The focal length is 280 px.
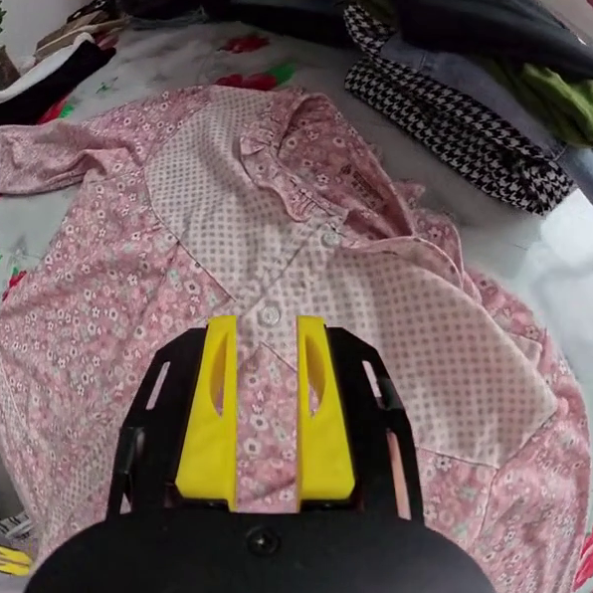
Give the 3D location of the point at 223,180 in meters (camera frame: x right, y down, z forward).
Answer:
(-0.062, -0.104, 0.231)

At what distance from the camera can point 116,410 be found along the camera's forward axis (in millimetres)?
181

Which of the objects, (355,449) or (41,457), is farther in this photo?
(41,457)

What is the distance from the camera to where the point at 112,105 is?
0.311 metres

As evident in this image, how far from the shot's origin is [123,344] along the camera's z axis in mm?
206

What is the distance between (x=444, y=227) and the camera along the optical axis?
0.195 m

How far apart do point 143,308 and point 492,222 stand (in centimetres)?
31.2

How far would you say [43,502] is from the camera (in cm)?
15.9

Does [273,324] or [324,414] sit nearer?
[324,414]

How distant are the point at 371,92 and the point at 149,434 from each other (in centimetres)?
32.4

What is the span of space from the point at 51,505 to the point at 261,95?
0.490 m

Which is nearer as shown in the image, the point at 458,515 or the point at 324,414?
the point at 324,414

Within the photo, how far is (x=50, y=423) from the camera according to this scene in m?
0.190

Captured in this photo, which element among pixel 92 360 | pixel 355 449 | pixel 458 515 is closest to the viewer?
pixel 355 449

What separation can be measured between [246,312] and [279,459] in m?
0.107

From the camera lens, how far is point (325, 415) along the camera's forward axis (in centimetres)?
7.3

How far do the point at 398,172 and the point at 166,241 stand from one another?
213 mm

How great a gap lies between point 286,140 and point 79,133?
293 millimetres

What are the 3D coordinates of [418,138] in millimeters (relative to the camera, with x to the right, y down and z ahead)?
(118, -149, 233)

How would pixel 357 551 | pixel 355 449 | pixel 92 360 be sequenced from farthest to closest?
1. pixel 92 360
2. pixel 355 449
3. pixel 357 551

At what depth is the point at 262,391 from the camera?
0.610 feet

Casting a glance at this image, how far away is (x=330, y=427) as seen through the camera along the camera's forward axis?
0.070 m

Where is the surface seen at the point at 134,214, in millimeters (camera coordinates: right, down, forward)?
(-153, -83, 236)
